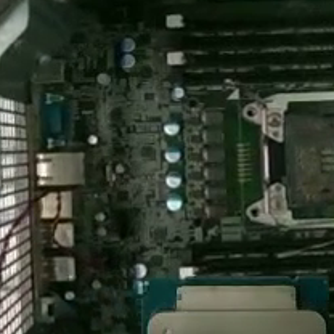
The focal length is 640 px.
In this image, the depth of the green motherboard @ 122,137 is roughly 359 mm.
From the lens, the spot at 177,312 is about 154 mm away.
The spot at 289,95 lies at roughly 352 mm from the camera.
The actual distance between the green motherboard @ 122,137 and the spot at 18,89 is close to 71 mm.
From where the picture was taken, the spot at 36,318 is about 329 mm away.
